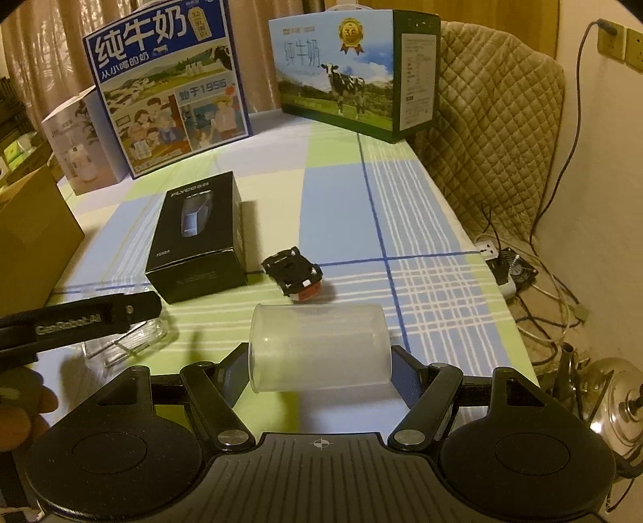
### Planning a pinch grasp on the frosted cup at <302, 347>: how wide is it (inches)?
1.6 inches.

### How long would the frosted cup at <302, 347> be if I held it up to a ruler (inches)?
2.5 inches.

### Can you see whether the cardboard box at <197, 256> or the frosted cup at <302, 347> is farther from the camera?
The cardboard box.

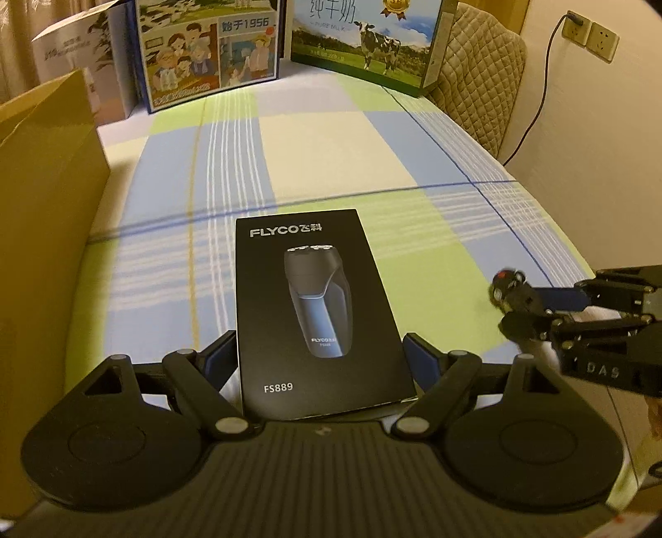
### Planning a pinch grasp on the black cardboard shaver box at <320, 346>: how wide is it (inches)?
2.9 inches.

